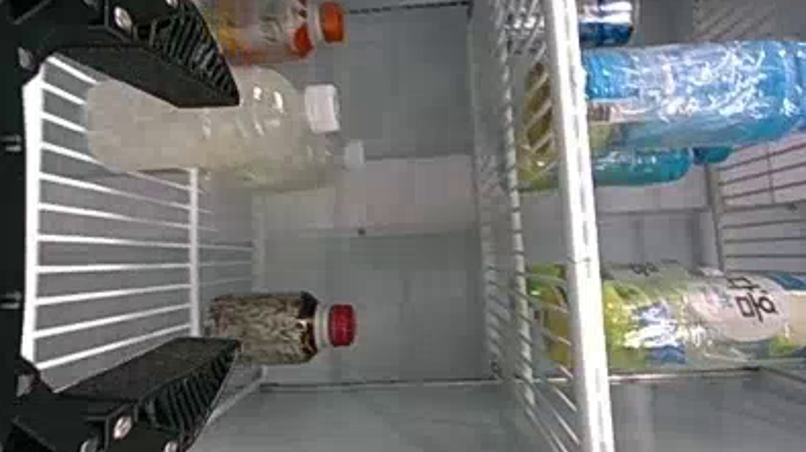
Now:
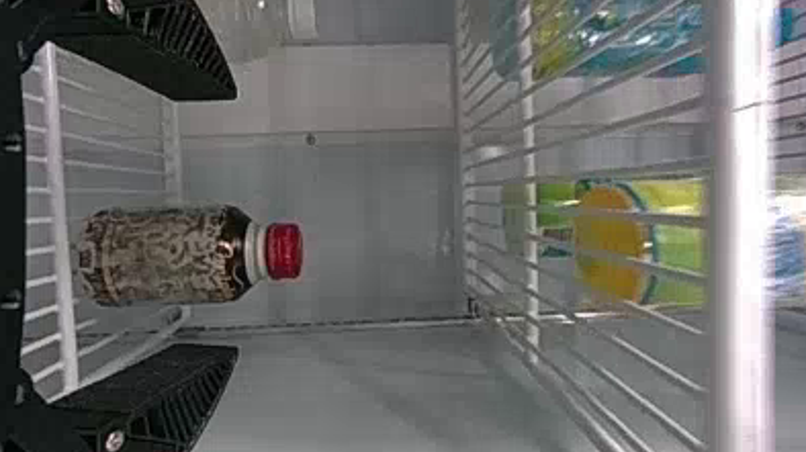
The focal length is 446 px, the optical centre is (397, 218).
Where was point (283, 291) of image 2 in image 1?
[342, 356]
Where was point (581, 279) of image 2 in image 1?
[545, 351]
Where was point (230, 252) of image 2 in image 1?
[304, 327]
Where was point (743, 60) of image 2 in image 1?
[578, 237]
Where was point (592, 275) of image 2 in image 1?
[550, 348]
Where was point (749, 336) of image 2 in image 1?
[596, 389]
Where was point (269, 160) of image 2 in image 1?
[331, 249]
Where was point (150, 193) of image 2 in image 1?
[243, 277]
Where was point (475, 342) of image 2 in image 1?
[494, 401]
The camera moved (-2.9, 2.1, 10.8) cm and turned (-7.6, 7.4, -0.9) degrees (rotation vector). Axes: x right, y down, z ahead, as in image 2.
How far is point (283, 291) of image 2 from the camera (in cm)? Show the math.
Match in image 1: (342, 356)
Lens distortion: small
Corrected for the turn = (342, 356) rotated by (7.6, -7.4, 0.9) degrees = (283, 295)
Shift in y = 295 - 291 = 4 px, too small to triangulate
Depth ≈ 44.3 cm
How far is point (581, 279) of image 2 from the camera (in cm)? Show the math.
Match in image 1: (545, 351)
Lens distortion: small
Corrected for the turn = (545, 351) rotated by (7.6, -7.4, 0.9) degrees = (478, 287)
Shift in x = 478 - 581 = -103 px
Pixels from centre = 478 - 397 = 81 px
Depth = (focal length · move right - pixels from centre · move ahead) / shift = (446 · (-2.9) - 81 · 10.8) / (-103) = (-1293.4 - 874.8) / (-103) = -2168.2 / (-103) = 21.1 cm
